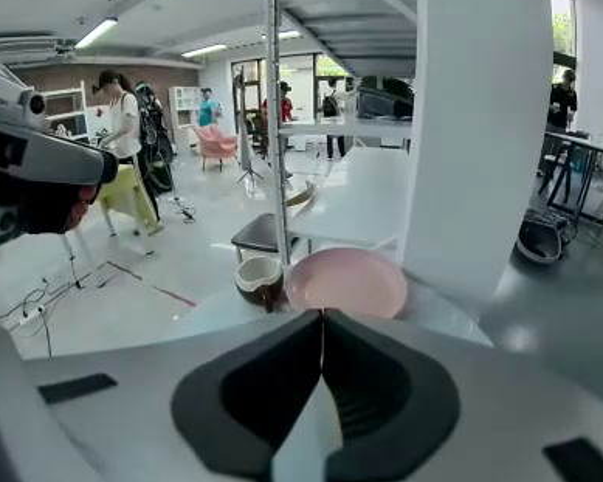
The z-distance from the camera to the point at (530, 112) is 0.8 feet.
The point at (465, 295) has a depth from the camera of 1.6 feet.
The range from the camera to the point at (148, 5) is 6.4 feet.
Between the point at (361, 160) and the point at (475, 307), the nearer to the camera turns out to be the point at (475, 307).
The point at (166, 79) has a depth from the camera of 13.2 feet.
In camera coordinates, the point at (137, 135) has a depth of 5.8 feet.
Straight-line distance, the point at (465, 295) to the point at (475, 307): 0.2 feet.
